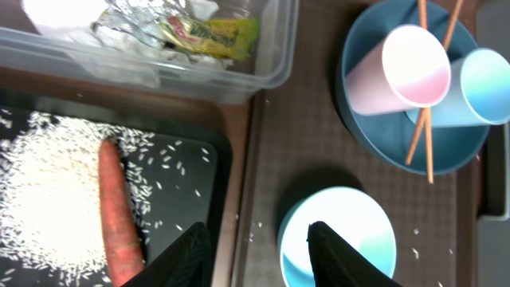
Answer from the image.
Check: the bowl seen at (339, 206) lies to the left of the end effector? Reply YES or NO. NO
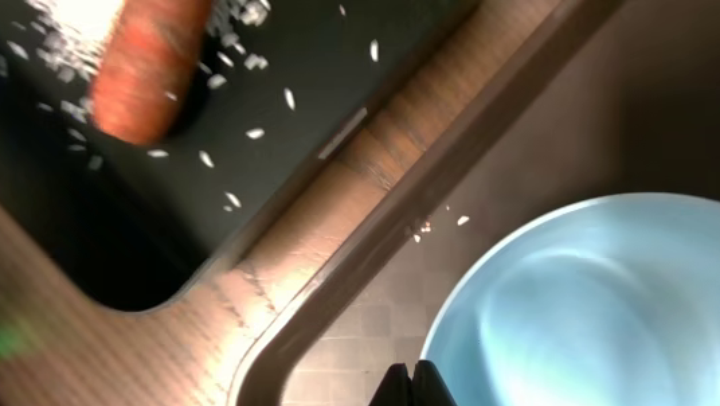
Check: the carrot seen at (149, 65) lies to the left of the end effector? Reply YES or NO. YES
